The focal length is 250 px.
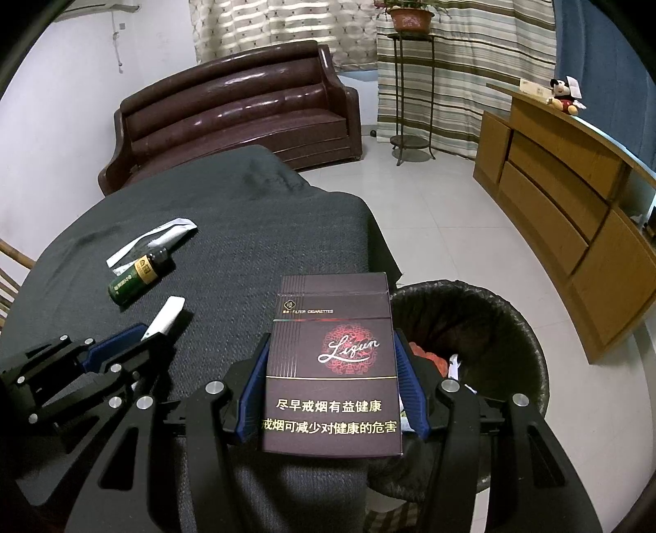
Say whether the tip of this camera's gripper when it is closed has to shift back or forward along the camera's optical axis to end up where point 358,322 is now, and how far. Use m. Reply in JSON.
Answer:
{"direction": "back", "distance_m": 0.027}

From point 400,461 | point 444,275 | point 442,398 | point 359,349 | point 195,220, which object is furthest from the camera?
point 444,275

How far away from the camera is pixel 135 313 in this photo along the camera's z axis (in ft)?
0.515

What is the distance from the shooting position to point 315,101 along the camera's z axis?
155.6 centimetres

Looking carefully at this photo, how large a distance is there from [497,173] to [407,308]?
128.0 centimetres

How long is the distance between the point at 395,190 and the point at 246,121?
1.214m

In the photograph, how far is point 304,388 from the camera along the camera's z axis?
8.6 cm

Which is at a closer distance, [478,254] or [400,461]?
[400,461]

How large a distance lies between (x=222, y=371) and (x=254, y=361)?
0.050 meters

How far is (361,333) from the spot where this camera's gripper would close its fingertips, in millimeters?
35

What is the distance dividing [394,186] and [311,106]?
93.8 centimetres

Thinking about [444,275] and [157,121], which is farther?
[157,121]

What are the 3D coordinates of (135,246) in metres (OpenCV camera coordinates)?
(-0.181, -0.027, 0.179)

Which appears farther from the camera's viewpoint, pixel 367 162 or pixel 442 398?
pixel 367 162

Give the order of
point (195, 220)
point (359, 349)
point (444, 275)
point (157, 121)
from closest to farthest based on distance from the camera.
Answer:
1. point (359, 349)
2. point (195, 220)
3. point (444, 275)
4. point (157, 121)

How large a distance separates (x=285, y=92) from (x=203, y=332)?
2.009m

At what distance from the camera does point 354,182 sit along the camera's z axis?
141.6 cm

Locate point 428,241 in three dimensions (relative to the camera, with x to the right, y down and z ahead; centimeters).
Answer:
(41.6, -14.5, 102.7)

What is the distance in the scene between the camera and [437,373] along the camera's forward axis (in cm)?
8.0

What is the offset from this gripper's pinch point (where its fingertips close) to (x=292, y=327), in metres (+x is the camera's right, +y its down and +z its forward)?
(-0.017, -0.014, -0.025)

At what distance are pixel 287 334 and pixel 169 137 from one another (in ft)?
6.793

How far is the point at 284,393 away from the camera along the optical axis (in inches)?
3.33

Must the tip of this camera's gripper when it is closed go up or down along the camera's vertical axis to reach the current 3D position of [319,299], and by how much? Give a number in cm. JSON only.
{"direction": "up", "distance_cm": 2.6}

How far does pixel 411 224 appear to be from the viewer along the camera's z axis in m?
1.117

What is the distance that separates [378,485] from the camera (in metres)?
0.154

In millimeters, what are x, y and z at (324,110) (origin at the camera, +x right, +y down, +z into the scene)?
(-53, -1207, 1556)

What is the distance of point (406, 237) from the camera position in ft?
3.466
